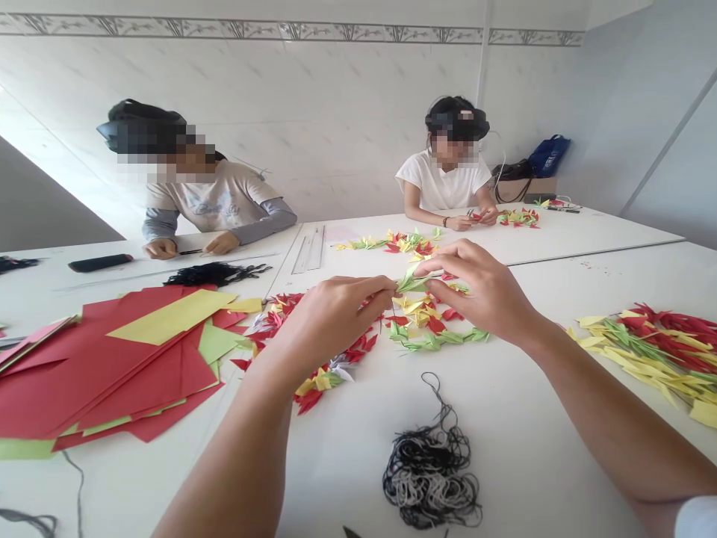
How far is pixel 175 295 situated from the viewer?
0.68 m

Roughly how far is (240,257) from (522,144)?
7.109 ft

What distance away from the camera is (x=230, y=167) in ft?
3.35

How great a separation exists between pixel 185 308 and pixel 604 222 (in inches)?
51.06

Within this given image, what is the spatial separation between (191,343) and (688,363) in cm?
83.9

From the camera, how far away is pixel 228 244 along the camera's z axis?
2.947 ft

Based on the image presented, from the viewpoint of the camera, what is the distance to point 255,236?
96.8 cm

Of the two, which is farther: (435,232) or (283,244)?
(283,244)

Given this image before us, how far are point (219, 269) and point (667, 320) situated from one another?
1.03 metres

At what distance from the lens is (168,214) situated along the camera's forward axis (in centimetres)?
115.8

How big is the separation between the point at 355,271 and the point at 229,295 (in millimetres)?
296

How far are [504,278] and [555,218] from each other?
920 millimetres

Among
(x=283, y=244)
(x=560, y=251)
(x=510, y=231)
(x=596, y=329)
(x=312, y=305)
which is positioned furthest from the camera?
(x=283, y=244)

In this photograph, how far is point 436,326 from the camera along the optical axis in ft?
1.36

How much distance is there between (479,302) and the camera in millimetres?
187

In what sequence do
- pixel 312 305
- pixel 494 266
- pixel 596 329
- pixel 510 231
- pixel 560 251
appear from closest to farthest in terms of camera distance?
pixel 494 266, pixel 312 305, pixel 596 329, pixel 560 251, pixel 510 231

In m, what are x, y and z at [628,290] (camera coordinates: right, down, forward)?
(0.630, 0.069, 0.416)

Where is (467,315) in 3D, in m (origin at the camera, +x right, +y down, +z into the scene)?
(0.099, 0.057, 0.198)

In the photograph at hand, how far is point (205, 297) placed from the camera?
0.66m

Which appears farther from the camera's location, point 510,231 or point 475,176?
point 475,176

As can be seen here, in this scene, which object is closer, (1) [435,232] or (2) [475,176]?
(1) [435,232]

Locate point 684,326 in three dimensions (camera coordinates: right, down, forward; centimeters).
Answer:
(58.0, 14.0, 28.8)

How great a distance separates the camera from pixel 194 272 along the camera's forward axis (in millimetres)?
715
